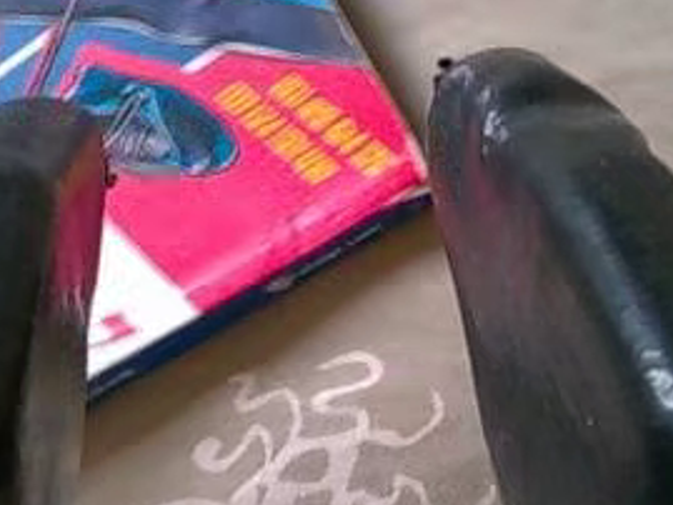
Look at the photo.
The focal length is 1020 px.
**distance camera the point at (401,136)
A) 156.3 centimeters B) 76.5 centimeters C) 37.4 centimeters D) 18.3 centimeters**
D

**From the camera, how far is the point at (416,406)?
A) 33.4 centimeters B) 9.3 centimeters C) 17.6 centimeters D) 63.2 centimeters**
C

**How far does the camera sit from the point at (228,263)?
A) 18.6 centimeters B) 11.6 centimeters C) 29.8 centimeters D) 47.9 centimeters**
A

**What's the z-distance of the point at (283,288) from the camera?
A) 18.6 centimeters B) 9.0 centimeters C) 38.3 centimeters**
A

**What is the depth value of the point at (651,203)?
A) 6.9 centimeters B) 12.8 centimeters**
A

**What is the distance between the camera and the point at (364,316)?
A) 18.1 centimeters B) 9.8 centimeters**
A

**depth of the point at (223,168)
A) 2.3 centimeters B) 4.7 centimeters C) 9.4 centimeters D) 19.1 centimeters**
D

